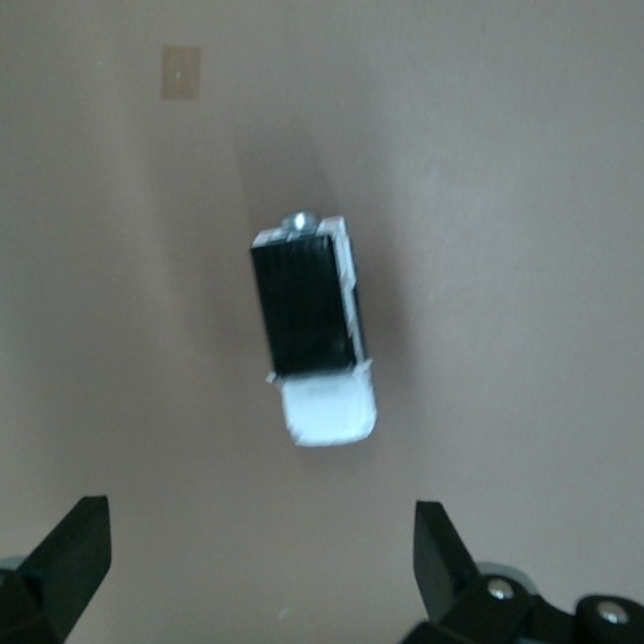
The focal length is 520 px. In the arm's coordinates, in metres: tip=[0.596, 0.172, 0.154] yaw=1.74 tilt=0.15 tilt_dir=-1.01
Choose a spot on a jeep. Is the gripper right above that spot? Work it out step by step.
Jeep: at (311, 330)
Where the gripper would land: (308, 403)
Error right in the picture ≈ 0.004 m
Error up in the picture ≈ 0.041 m
Picture right, in the arm's axes = (cos(yaw), sin(yaw)) = (cos(1.74), sin(1.74)) = (-0.168, 0.986)
Picture up, in the arm's axes = (-sin(yaw), cos(yaw)) = (-0.986, -0.168)
Move = error right × picture right + error up × picture up = 0.004 × (-0.168, 0.986) + 0.041 × (-0.986, -0.168) = (-0.041, -0.003) m
Target = tip + move = (0.596, 0.172) + (-0.041, -0.003) = (0.555, 0.169) m
Distance to move = √((-0.041)² + (-0.003)²) = 0.041 m
Lined up (within 0.02 m)? 0.041 ≥ 0.02, so no
